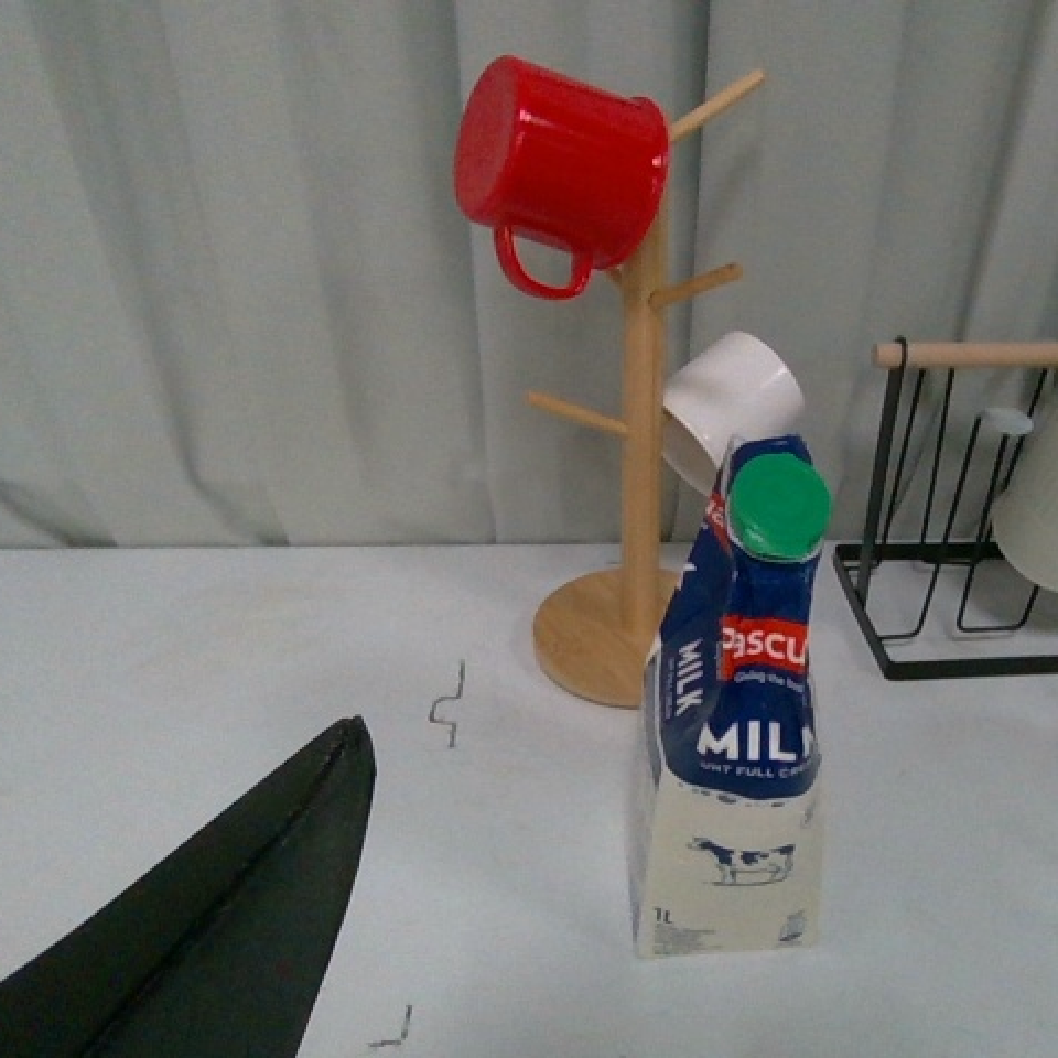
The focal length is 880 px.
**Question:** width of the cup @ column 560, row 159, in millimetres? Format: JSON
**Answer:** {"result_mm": 89}

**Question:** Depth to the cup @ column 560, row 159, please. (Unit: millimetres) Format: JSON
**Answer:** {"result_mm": 347}

